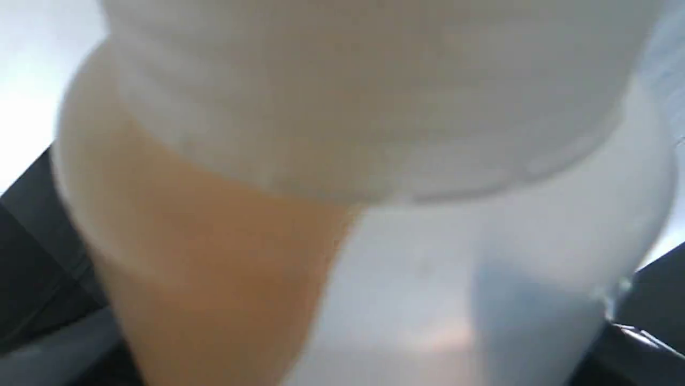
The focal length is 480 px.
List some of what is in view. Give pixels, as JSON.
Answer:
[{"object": "squeeze bottle", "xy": [374, 215]}]

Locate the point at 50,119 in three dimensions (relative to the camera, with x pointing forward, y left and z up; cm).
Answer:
(31.1, 18.9, 4.0)

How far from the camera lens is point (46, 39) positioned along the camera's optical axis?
0.278m

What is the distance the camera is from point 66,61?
0.301 m

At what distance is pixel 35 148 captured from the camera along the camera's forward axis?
31.4 centimetres

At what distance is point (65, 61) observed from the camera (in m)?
0.300

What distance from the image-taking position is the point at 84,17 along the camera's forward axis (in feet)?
0.972

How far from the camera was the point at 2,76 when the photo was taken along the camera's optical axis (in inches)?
10.38

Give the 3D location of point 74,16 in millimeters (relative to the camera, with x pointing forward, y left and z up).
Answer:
(288, 161, 99)

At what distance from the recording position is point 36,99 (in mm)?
293

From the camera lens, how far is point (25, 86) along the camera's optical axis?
281 millimetres
